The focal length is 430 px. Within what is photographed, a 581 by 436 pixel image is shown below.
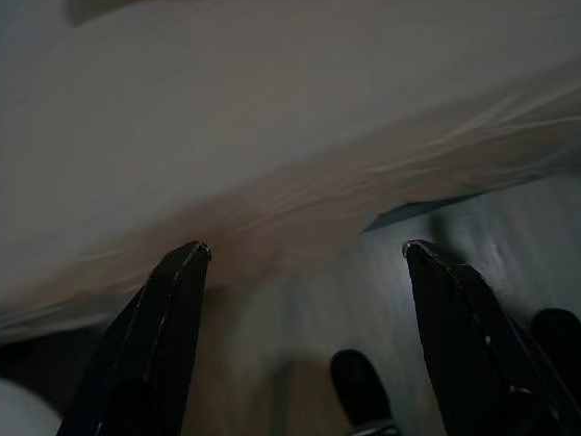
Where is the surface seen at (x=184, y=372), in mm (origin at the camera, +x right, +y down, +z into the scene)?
(-22, 32, 88)

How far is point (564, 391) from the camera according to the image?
0.07 metres

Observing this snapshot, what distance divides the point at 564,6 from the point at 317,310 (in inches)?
21.25

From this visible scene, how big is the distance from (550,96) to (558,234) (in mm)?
481

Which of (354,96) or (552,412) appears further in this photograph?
(354,96)

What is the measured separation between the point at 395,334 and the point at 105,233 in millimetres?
509

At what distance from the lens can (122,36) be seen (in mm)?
304

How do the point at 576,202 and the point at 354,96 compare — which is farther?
the point at 576,202

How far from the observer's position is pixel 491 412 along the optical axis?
7.3 cm

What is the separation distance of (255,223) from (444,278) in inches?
8.43

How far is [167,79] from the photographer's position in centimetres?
28.9

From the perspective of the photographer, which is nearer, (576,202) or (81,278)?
(81,278)

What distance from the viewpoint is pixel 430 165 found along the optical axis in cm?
27.9

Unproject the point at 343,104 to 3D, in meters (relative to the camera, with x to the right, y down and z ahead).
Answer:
(0.033, -0.070, 0.263)

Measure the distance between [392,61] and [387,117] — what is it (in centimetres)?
3.4

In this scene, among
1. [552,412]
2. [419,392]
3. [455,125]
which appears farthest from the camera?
[419,392]

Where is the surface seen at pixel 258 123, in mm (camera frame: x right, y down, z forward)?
(-20, -61, 272)

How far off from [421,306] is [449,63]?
0.20 m

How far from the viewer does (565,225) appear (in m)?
0.65

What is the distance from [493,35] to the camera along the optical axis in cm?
24.9

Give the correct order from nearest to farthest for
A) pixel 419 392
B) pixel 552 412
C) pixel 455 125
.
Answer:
pixel 552 412
pixel 455 125
pixel 419 392

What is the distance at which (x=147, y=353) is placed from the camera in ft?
0.23

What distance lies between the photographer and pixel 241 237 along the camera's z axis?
1.018 ft
